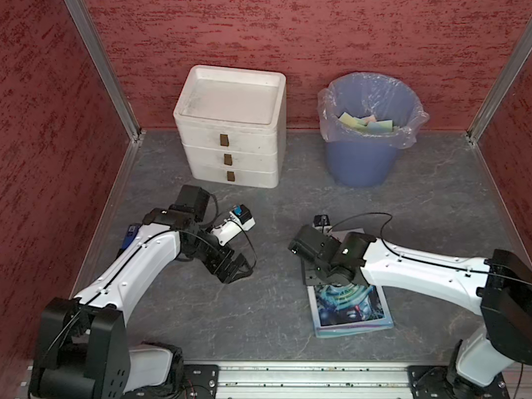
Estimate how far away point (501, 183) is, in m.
1.135
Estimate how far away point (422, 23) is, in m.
0.960
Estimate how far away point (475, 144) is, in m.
1.275
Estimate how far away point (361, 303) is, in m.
0.857
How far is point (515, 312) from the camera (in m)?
0.438
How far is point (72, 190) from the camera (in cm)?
92.5
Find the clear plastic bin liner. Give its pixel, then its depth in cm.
(360, 107), 106.3 cm
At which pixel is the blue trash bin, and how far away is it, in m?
(361, 159), 0.983 m
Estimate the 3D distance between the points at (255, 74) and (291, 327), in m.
0.663
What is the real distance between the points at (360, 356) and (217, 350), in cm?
32.0
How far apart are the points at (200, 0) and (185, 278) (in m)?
0.709
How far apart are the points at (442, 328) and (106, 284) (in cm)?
73.5
